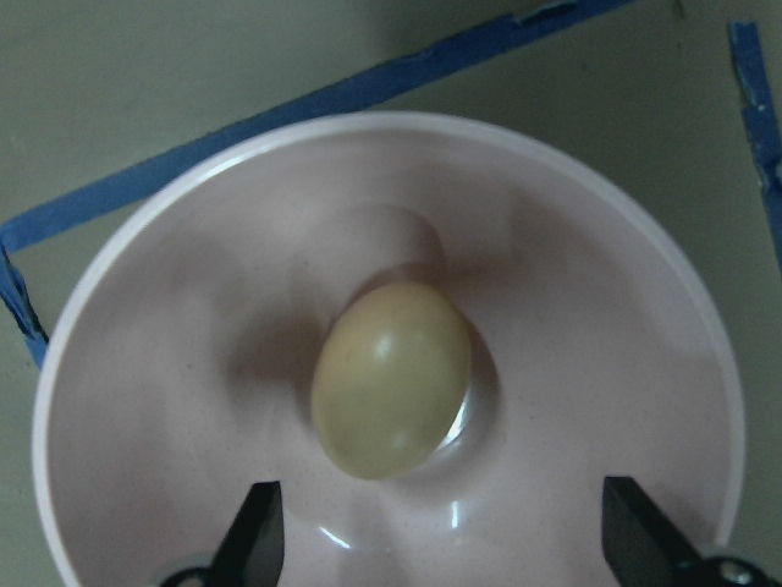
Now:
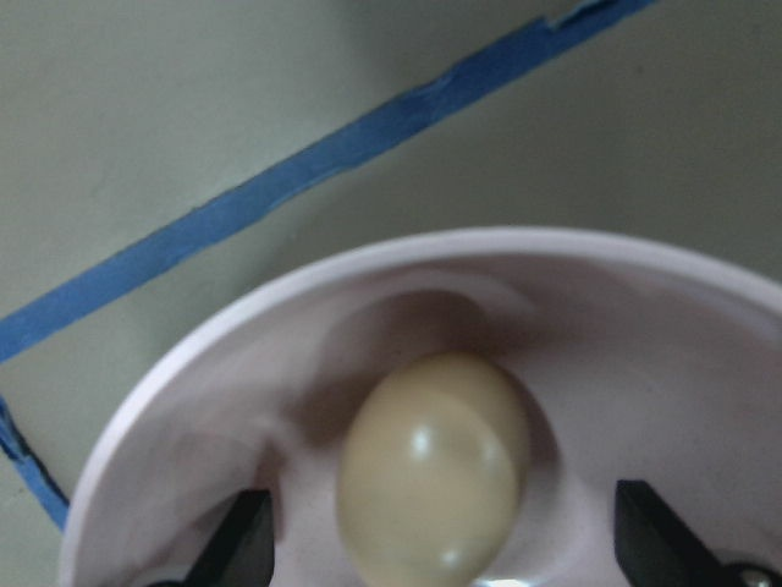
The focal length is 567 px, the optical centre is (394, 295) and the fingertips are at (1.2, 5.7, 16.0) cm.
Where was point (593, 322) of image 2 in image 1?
[525, 272]
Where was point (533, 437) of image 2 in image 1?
[474, 358]
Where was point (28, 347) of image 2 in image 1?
[52, 236]
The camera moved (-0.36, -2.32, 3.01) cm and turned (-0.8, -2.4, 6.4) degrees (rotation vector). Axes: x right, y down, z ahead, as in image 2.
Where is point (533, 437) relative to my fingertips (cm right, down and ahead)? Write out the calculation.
In image 1: (474, 358)
Lens distortion: small
With the camera's turn undone = (474, 358) rotated by (0.8, 2.4, -6.4) degrees = (504, 340)
Shift in y = 340 - 437 = -97 px
Pixels from centre = 340 - 295 = 45 px
Depth = (focal length * move down - pixels from centre * move ahead) / shift = (567 * (-2.32) - 45 * 3.01) / (-97) = (-1315.44 - 135.45) / (-97) = -1450.89 / (-97) = 15.0 cm
Right of the camera = (x - centre x) * depth / focal length = (533 - 394) * 15.0 / 567 = 3.7 cm
Down from the camera = (y - centre y) * depth / focal length = (437 - 295) * 15.0 / 567 = 3.8 cm
From the fingertips = (right, down, depth) - fingertips = (3.7, 3.8, 15.0) - (1.2, 5.7, 16.0) = (2.5, -1.9, -1.0) cm
Is that point where the fingertips would close? no
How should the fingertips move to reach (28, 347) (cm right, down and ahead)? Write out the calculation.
In image 1: (52, 236)
Lens distortion: small
With the camera's turn undone = (52, 236) rotated by (0.8, 2.4, -6.4) degrees = (79, 266)
Shift in y = 266 - 347 = -81 px
Pixels from centre = 266 - 295 = -29 px
Depth = (focal length * move down - pixels from centre * move ahead) / shift = (567 * (-2.32) - (-29) * 3.01) / (-81) = (-1315.44 - (-87.29)) / (-81) = -1228.15 / (-81) = 15.2 cm
Right of the camera = (x - centre x) * depth / focal length = (28 - 394) * 15.2 / 567 = -9.8 cm
Down from the camera = (y - centre y) * depth / focal length = (347 - 295) * 15.2 / 567 = 1.4 cm
From the fingertips = (right, down, depth) - fingertips = (-9.8, 1.4, 15.2) - (1.2, 5.7, 16.0) = (-11.0, -4.3, -0.8) cm
Is that point where the fingertips would close? no
